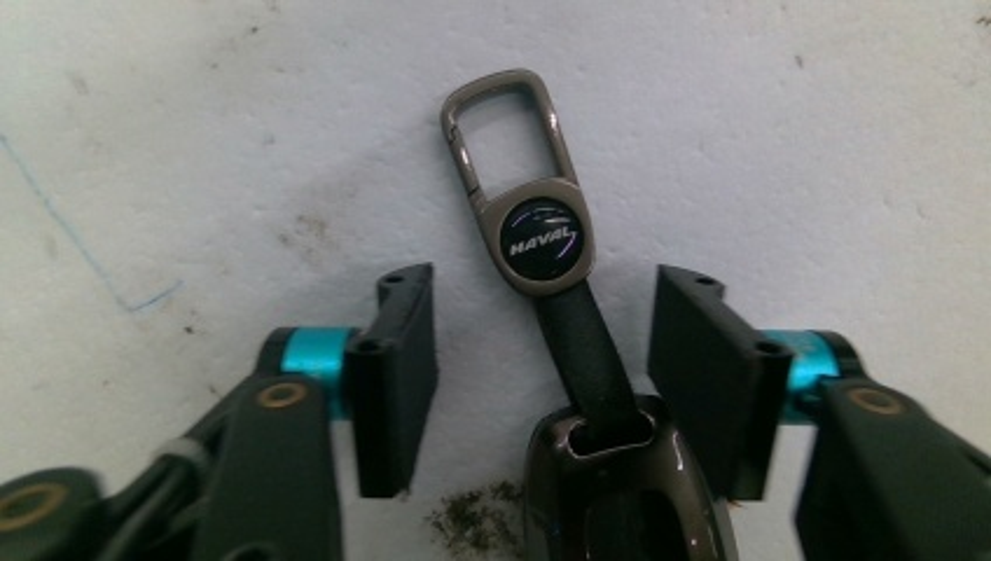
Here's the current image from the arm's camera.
How wide do my fingers need to spread to hold the carabiner clip located at (534, 223)? (in mm) Roughly is fine. Answer in JSON.
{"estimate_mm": 21}
how big is the carabiner clip located at (534, 223) lengthwise
(in mm) Roughly is fine. Answer in JSON.
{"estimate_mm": 44}
Distance of the carabiner clip located at (534, 223) from the lens? (in mm) Roughly is fine. Answer in JSON.
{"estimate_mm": 97}
